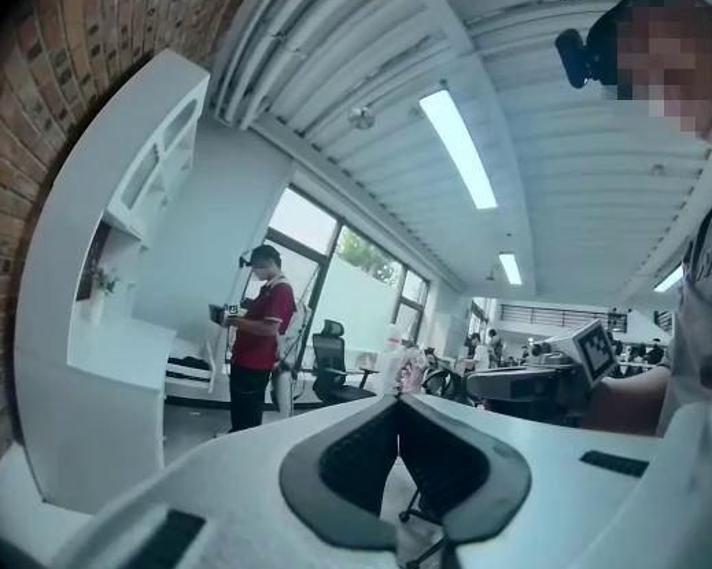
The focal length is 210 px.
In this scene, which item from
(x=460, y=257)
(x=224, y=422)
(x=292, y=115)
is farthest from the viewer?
(x=460, y=257)

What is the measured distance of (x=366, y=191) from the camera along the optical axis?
281.2 centimetres

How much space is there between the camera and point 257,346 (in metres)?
1.238

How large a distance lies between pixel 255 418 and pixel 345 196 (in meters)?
2.621

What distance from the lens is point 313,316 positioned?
2812 millimetres

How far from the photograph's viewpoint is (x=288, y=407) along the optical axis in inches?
53.79

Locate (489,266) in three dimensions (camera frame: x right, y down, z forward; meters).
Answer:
(2.652, -0.387, 3.630)

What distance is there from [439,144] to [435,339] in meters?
3.502

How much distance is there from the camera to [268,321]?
1209 millimetres

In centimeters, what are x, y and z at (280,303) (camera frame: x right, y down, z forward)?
(-47.1, 11.7, 127.8)

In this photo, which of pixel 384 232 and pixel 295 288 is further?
pixel 384 232

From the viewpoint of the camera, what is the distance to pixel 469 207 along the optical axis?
2.337 m

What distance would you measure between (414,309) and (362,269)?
62.50 inches

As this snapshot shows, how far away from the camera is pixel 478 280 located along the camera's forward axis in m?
4.188

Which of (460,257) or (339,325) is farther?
(460,257)

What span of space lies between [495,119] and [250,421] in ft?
8.843

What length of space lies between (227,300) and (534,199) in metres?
3.390

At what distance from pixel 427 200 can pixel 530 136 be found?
1.485 metres

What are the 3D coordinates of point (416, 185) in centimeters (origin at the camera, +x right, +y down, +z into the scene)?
(71.6, -123.5, 235.9)

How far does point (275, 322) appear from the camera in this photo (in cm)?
121.6

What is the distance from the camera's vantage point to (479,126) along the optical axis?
1319 millimetres

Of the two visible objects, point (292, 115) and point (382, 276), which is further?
point (382, 276)

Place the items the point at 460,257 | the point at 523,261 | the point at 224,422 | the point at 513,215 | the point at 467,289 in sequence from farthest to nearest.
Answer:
1. the point at 467,289
2. the point at 460,257
3. the point at 523,261
4. the point at 513,215
5. the point at 224,422
